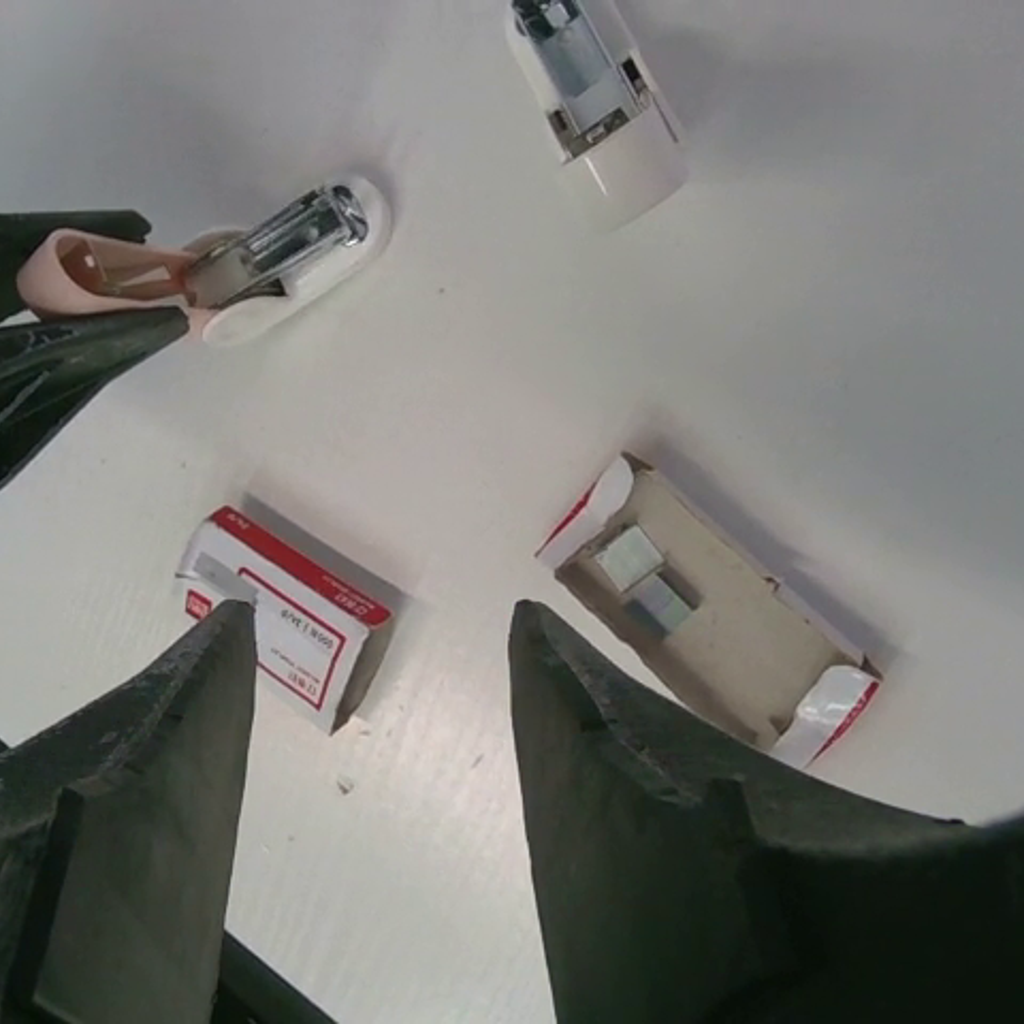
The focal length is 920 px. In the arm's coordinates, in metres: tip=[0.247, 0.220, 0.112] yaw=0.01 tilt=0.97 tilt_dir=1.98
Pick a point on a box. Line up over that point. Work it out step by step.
Box: pixel (745, 651)
Going straight down, the gripper lands at: (579, 569)
Error right in the image ≈ 0.041 m
Error up in the image ≈ -0.019 m
Image right, in the arm's axes = (cos(yaw), sin(yaw)) = (cos(0.01), sin(0.01)) = (1.000, 0.010)
Image up, in the arm's axes = (-sin(yaw), cos(yaw)) = (-0.010, 1.000)
Move = error right * image right + error up * image up = 0.041 * (1.000, 0.010) + (-0.019) * (-0.010, 1.000) = (0.041, -0.019) m
New position = tip + move = (0.247, 0.220) + (0.041, -0.019) = (0.288, 0.201) m
Length of the move = sqrt(0.041^2 + (-0.019)^2) = 0.045 m
Lined up already (within 0.02 m)? 0.045 >= 0.02, so no
